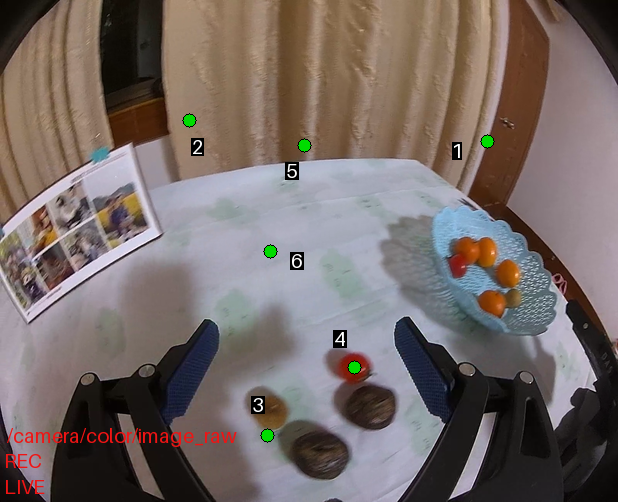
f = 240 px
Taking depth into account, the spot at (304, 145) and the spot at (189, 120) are 30.3 cm apart.
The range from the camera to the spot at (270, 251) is 28.2 cm.
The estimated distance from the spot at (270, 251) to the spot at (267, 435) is 20.0 cm.
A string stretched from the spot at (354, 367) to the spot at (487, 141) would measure 157.4 cm.
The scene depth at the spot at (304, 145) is 56.9 cm.
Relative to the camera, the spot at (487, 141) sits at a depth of 101.6 cm.
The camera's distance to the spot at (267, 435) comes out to 14.2 cm.
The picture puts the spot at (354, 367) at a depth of 16.9 cm.
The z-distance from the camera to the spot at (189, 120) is 46.0 cm.
